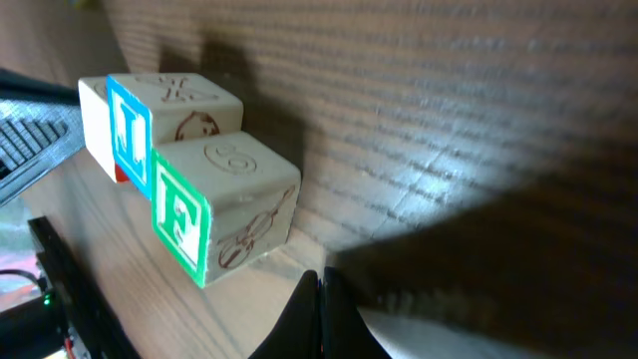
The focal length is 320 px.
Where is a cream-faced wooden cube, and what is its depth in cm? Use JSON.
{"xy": [226, 183], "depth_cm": 7.9}
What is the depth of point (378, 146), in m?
0.075
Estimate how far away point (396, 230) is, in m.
0.077
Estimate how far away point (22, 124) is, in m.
0.142
